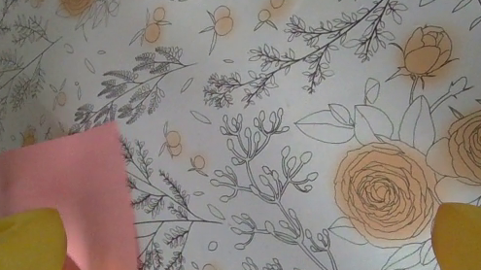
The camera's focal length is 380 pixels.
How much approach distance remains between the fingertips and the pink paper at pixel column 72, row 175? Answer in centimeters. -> 12.7 cm
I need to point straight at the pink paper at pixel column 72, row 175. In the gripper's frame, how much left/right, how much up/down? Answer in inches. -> Left 4.4 in; down 3.4 in
